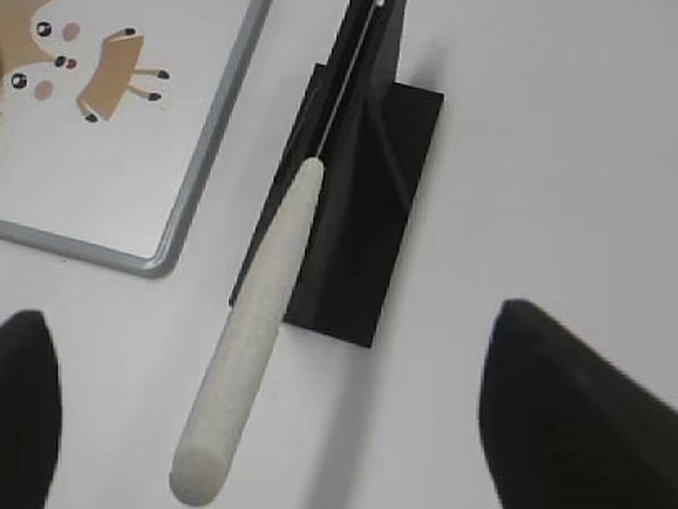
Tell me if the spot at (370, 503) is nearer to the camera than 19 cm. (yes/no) no
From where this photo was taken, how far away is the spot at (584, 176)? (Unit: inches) Somewhere near 17.9 in.
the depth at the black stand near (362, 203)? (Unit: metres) The depth is 0.433 m.
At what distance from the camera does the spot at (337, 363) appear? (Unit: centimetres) About 42.2 cm.
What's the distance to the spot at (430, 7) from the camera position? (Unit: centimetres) About 48.8 cm.
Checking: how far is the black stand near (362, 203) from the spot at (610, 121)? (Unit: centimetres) Roughly 15.0 cm in a straight line.
